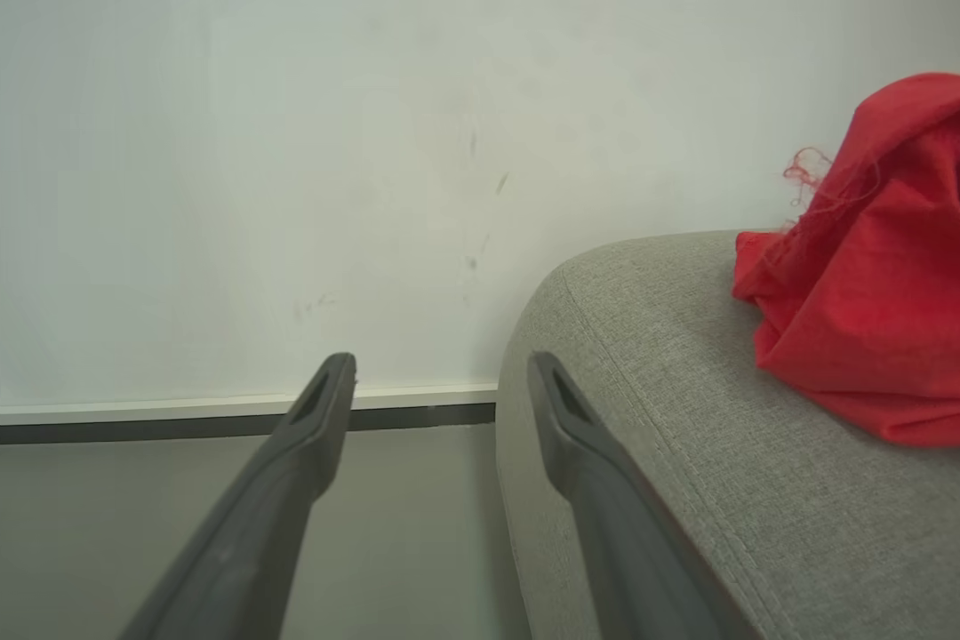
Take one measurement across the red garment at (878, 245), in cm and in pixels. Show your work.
Real size ≈ 12.3 cm
Endpoints: (878, 92), (878, 436)
Apparent size = 436 − 92 = 344 px
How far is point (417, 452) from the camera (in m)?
0.593
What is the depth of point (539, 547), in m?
0.265
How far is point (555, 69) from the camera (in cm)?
38.5
